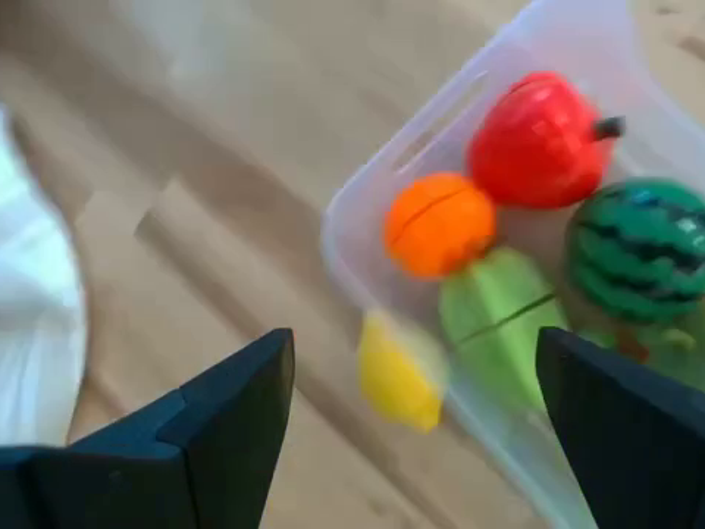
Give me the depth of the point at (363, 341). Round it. Approximately 24cm.
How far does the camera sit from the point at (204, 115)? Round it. Approximately 30cm.
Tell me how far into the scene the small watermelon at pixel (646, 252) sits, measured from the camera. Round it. Approximately 17cm.
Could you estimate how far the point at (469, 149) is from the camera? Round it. Approximately 23cm.
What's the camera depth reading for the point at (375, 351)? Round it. Approximately 23cm.
